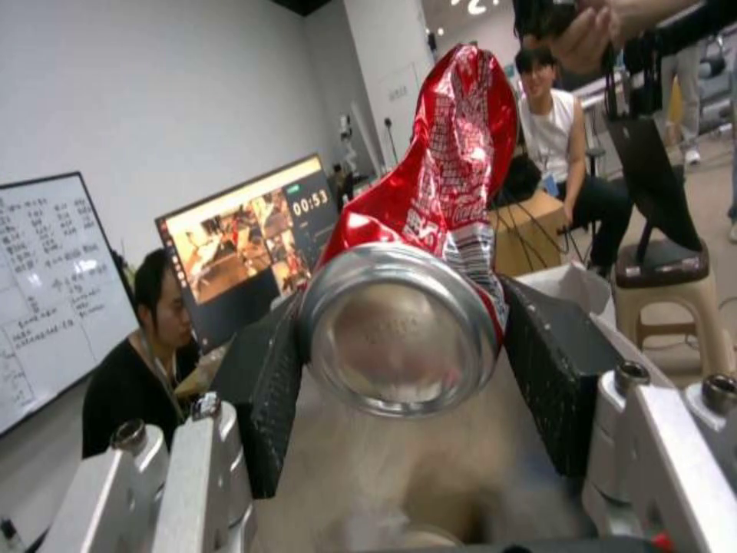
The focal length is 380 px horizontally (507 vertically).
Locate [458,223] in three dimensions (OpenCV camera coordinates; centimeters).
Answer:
(2.5, -1.2, 10.4)

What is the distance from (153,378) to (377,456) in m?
1.349

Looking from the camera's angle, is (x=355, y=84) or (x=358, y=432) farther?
(x=355, y=84)

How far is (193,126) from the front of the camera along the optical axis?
3.287 meters

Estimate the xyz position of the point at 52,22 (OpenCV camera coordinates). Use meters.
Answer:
(-1.998, -1.225, 2.344)

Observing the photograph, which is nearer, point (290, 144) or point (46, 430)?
point (46, 430)

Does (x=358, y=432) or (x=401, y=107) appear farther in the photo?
(x=401, y=107)

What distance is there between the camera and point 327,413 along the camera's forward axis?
366 mm

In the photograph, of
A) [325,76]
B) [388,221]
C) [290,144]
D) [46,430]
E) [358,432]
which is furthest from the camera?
[325,76]

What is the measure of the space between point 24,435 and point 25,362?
0.968 ft

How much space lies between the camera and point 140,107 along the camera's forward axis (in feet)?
9.270

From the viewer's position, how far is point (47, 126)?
222.2cm

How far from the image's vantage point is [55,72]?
2.308 m

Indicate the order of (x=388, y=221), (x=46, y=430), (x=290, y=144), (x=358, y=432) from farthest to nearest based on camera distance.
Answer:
(x=290, y=144) → (x=46, y=430) → (x=358, y=432) → (x=388, y=221)

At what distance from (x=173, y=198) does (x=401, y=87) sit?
10.959ft

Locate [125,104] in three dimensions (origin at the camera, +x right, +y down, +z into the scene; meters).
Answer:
(-1.782, -0.972, 2.719)

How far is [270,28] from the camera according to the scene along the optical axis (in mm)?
4798

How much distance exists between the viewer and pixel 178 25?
3331mm

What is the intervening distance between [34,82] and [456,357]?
3.037 m

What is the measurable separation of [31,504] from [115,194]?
1.445 metres

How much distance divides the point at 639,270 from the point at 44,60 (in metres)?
3.258

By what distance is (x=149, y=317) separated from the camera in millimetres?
1341

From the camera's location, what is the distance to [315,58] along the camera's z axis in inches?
216.02
